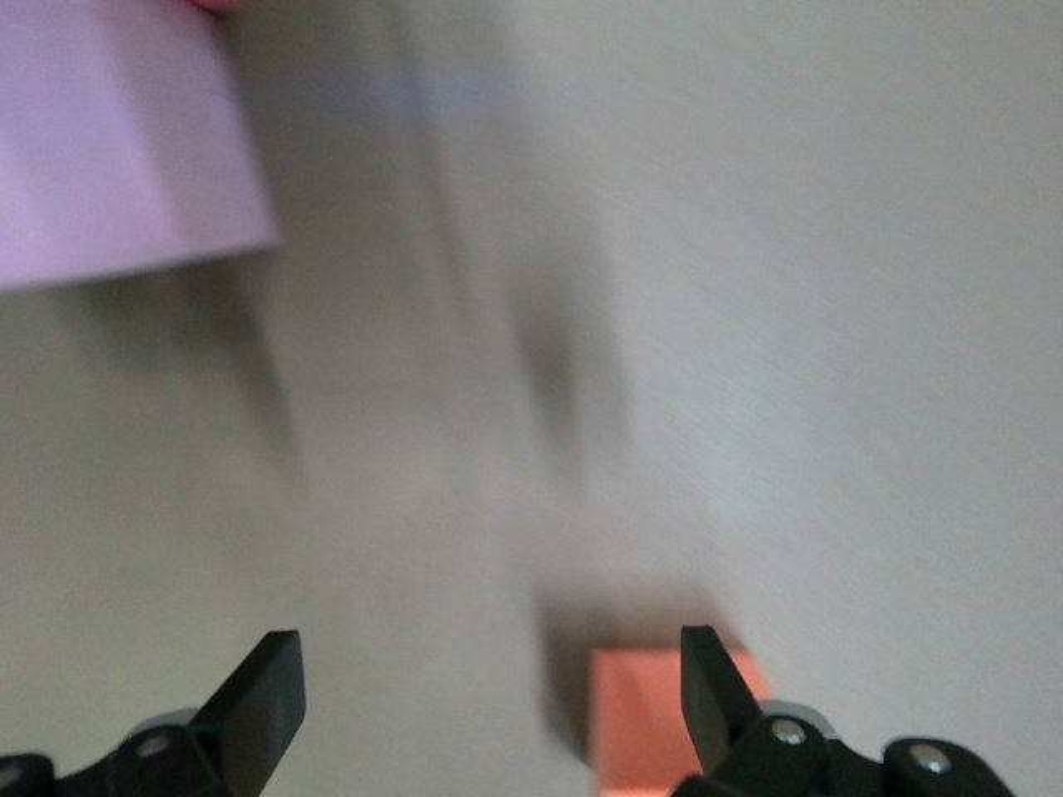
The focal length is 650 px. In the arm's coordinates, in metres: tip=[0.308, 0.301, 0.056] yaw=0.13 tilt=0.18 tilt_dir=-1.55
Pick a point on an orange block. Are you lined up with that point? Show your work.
Orange block: at (646, 723)
Where the gripper would land: (506, 519)
Offset right in the image ~ 0.045 m
Offset up in the image ~ -0.055 m
Image right, in the arm's axes = (cos(yaw), sin(yaw)) = (cos(0.13), sin(0.13)) = (0.992, 0.130)
Image up, in the arm's axes = (-sin(yaw), cos(yaw)) = (-0.130, 0.992)
Move = offset right * image right + offset up * image up = 0.045 * (0.992, 0.130) + (-0.055) * (-0.130, 0.992) = (0.052, -0.049) m
Target = tip + move = (0.308, 0.301) + (0.052, -0.049) = (0.360, 0.252) m
Distance to move = sqrt(0.052**2 + (-0.049)**2) = 0.071 m
Lined up (within 0.02 m)? 0.071 >= 0.02, so no
